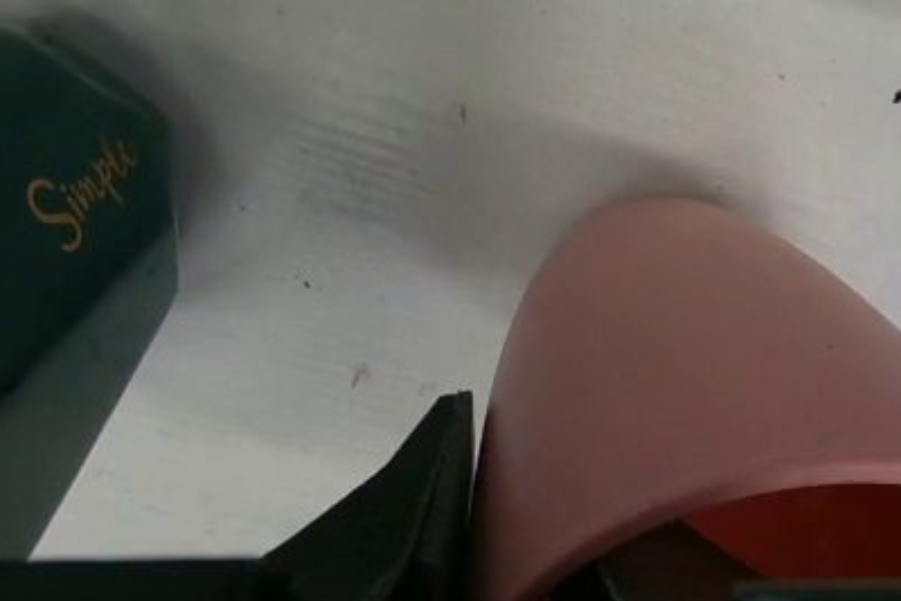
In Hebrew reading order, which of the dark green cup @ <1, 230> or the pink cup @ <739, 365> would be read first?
the pink cup
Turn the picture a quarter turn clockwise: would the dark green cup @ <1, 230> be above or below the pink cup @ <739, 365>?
above
